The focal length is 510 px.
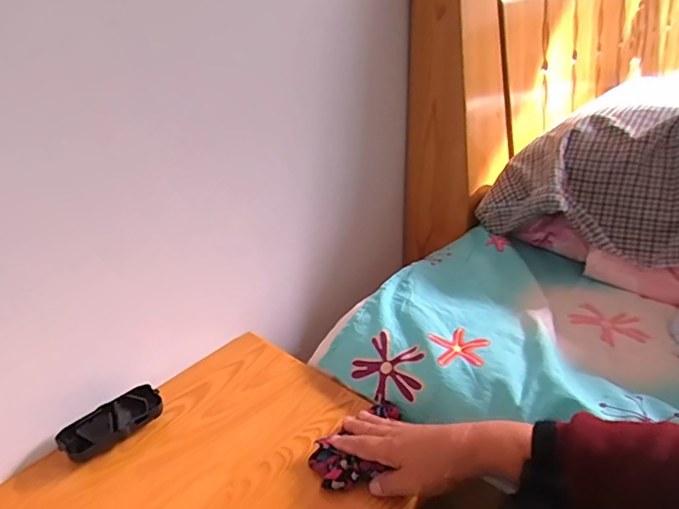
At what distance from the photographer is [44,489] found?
0.519 metres

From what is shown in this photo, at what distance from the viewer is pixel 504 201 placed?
0.817 meters

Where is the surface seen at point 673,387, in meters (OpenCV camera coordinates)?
(0.377, 0.151, 0.578)

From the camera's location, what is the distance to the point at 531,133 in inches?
38.58

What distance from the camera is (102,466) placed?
54.1cm

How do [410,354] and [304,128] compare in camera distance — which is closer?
[410,354]

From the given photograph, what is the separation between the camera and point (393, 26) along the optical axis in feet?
2.500

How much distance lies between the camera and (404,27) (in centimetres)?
76.7

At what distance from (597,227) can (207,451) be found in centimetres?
59.1

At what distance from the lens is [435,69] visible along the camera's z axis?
770 millimetres

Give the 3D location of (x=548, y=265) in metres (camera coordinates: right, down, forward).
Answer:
(0.319, 0.016, 0.781)

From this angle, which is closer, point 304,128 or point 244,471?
point 244,471

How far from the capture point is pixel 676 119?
28.13 inches

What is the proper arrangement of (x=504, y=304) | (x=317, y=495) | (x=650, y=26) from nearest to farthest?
(x=317, y=495)
(x=504, y=304)
(x=650, y=26)

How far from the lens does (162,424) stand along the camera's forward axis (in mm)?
586

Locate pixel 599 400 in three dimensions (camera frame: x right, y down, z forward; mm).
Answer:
(262, 147, 515)

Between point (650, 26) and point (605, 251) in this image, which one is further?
point (650, 26)

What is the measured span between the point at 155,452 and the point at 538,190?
603mm

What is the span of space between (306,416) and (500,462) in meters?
0.240

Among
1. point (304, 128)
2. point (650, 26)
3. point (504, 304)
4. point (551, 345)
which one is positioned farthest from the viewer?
point (650, 26)

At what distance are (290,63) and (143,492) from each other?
0.612 metres

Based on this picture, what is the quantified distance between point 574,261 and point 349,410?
449 millimetres

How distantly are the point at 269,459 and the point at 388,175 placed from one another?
1.732 feet
